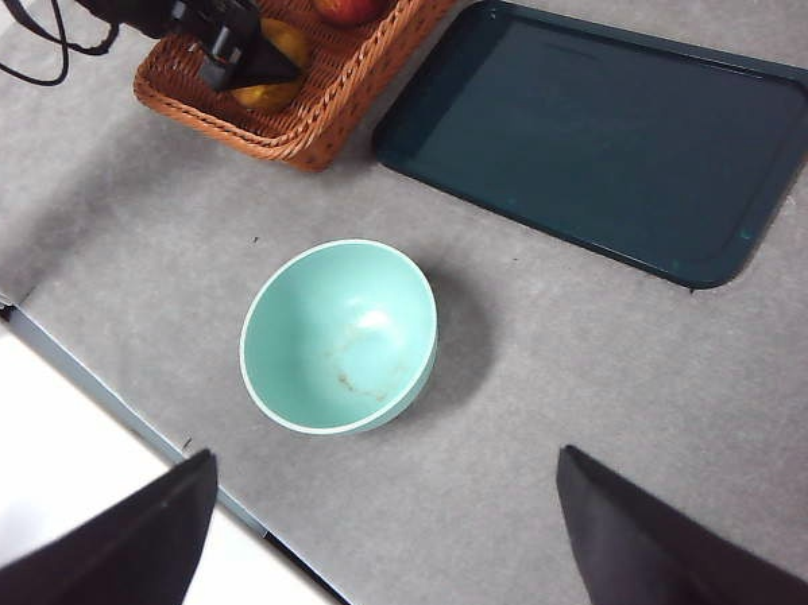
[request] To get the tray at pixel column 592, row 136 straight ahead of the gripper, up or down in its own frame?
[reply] Up.
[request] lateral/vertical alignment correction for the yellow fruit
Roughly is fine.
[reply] 9cm to the left, then 7cm up.
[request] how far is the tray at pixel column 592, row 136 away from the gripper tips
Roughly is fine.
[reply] Roughly 35cm.
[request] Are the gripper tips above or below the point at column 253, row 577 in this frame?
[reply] Above.
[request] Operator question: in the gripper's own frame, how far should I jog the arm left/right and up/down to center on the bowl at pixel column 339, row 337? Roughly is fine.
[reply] 3cm to the left, then 9cm down.
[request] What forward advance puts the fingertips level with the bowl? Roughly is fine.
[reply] Roughly 27cm.
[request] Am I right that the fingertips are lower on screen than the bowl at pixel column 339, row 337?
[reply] Yes.
